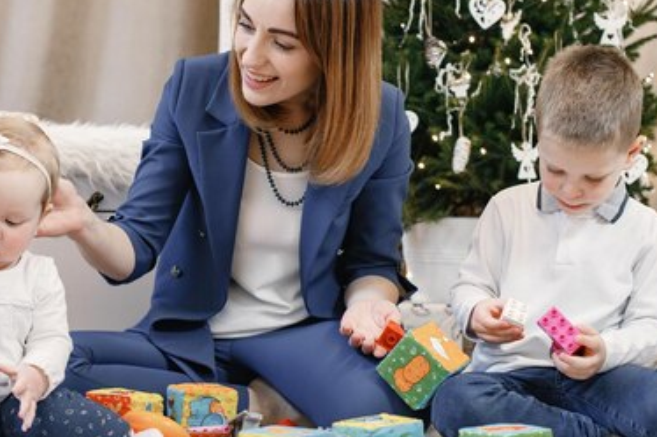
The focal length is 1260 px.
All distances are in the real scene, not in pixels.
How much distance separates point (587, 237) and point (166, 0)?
6.54 ft

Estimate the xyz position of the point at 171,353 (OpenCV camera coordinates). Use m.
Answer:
(-0.26, 0.22, 2.10)

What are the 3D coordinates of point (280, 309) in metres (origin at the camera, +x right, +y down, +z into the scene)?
(-0.08, 0.16, 2.17)

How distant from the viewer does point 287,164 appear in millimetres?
2165

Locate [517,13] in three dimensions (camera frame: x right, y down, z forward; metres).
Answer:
(0.45, -0.48, 2.96)

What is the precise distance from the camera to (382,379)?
6.60 feet

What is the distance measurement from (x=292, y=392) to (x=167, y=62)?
180 cm

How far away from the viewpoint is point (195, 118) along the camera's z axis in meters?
2.13

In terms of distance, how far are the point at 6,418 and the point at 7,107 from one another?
1796mm

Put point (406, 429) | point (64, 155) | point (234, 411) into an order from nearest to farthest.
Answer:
point (406, 429)
point (234, 411)
point (64, 155)

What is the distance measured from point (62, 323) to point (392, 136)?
710 millimetres

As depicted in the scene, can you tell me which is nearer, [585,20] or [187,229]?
[187,229]

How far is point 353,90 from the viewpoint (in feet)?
6.70

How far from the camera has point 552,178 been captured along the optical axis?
1.96 meters

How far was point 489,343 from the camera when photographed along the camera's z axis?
1.97 m

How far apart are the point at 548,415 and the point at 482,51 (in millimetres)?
1324

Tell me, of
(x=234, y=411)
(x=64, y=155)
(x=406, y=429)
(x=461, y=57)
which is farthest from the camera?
(x=461, y=57)

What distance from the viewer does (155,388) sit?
205 centimetres

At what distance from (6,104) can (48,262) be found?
1.70 m

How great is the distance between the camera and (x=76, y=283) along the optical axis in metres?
2.55

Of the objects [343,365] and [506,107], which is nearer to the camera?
[343,365]

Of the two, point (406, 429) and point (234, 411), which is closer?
point (406, 429)

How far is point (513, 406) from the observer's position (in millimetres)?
1863
